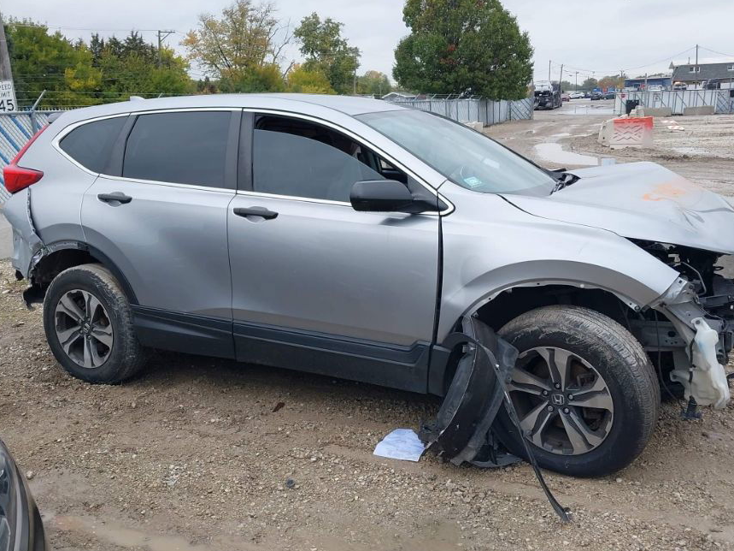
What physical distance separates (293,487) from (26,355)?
2952 millimetres

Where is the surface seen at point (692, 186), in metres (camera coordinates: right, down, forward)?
(1.96, -0.54, 4.35)

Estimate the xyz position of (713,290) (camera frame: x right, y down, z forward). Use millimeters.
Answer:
(1812, 78, 3777)

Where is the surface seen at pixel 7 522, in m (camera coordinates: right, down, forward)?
(-1.08, 0.74, 2.12)

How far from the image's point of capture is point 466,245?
11.4 feet

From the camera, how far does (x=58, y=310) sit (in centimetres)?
466

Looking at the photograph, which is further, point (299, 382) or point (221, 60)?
point (221, 60)

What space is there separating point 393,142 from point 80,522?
7.99 feet

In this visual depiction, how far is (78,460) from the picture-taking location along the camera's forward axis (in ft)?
12.6

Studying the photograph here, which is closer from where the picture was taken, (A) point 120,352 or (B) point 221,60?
(A) point 120,352

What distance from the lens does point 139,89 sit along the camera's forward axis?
33.8 meters

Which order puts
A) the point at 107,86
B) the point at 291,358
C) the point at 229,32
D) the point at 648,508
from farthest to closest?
the point at 229,32 > the point at 107,86 > the point at 291,358 > the point at 648,508

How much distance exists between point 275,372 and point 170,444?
1062mm

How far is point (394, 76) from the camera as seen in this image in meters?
50.8

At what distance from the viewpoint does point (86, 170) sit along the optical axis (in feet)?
15.1

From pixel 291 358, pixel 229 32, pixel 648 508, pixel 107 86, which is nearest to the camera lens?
pixel 648 508

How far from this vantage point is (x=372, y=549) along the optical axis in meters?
3.04

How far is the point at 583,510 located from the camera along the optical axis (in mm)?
3248

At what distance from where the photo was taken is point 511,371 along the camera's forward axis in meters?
3.45

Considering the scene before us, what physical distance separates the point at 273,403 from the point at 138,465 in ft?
3.07

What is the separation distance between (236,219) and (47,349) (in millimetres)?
2451

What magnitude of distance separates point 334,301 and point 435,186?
2.63 feet

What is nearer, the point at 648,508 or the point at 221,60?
the point at 648,508
